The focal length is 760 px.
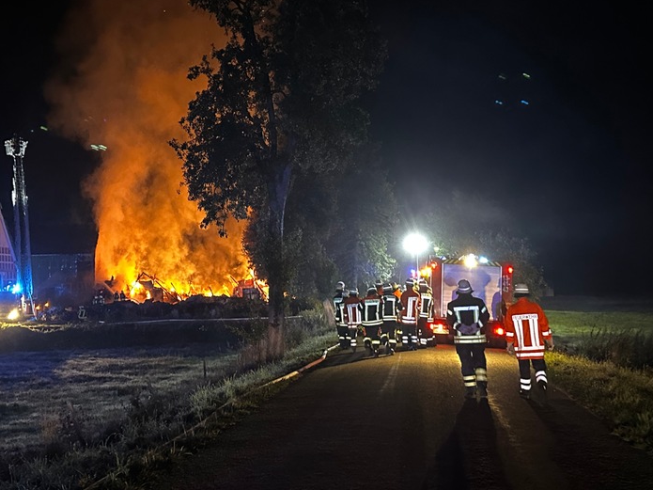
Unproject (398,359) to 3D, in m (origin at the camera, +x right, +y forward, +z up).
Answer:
(1.68, 18.41, -2.69)

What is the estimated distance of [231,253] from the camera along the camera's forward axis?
174 ft

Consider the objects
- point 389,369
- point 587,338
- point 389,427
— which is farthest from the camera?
point 587,338

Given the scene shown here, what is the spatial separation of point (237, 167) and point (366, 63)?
5.88 meters

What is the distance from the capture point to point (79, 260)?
6441 cm

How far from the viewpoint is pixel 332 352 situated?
21.2 m

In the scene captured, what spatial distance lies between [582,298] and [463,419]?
2228 inches

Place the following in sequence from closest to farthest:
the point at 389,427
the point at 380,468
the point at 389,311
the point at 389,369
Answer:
the point at 380,468
the point at 389,427
the point at 389,369
the point at 389,311

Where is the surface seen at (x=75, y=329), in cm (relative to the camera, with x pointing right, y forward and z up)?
(-1129, 3367, -381)

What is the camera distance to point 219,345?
31.4 meters

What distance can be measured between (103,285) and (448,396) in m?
47.5

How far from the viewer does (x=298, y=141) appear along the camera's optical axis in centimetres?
2623

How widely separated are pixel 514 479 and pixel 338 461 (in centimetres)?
174

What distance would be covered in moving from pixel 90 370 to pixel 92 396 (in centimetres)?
603

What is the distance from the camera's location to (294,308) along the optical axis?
37191mm

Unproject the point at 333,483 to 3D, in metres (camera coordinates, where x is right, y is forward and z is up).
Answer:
(0.05, 7.15, -2.17)

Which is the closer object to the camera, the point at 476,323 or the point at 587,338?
the point at 476,323

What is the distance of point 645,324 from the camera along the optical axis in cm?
3616

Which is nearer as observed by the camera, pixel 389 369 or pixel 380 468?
pixel 380 468

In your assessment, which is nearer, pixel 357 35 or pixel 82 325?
pixel 357 35

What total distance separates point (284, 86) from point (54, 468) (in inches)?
749

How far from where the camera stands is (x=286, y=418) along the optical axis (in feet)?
35.5

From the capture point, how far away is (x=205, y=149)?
26.4 metres
